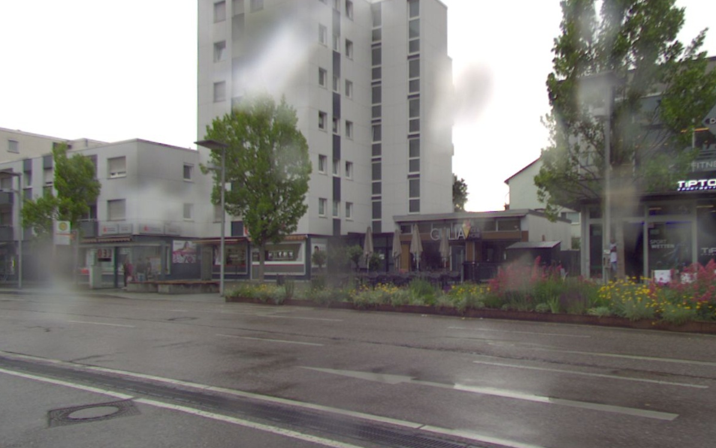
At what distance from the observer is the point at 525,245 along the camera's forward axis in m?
33.2

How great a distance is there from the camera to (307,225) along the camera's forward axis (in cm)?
3793

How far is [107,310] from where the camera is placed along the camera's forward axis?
61.8 feet

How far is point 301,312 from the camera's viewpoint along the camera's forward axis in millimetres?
16466

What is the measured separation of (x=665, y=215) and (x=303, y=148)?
14.9 meters

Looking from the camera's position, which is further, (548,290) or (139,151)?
(139,151)

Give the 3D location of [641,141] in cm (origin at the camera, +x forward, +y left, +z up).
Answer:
(1809, -877, 247)

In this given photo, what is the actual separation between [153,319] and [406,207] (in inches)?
1105

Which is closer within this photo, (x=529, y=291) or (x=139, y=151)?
(x=529, y=291)

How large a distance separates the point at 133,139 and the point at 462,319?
3200 centimetres

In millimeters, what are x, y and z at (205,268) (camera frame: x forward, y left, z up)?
(43695, 10858, -3127)

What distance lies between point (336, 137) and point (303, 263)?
28.5 ft

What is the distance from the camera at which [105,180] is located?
135 feet

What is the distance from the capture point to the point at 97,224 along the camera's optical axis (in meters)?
41.5

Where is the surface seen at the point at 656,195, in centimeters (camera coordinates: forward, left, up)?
(2090, -1074, 101)

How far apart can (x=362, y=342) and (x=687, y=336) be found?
18.7ft

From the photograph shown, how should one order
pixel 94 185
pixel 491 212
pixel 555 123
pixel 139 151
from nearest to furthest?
pixel 555 123 → pixel 491 212 → pixel 94 185 → pixel 139 151

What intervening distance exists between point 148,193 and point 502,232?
75.6ft

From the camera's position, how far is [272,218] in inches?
1016

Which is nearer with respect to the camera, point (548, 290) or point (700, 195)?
point (548, 290)

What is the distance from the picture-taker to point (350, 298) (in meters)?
17.7

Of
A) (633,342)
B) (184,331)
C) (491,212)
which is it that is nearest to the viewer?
(633,342)

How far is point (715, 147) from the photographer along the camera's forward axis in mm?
19915
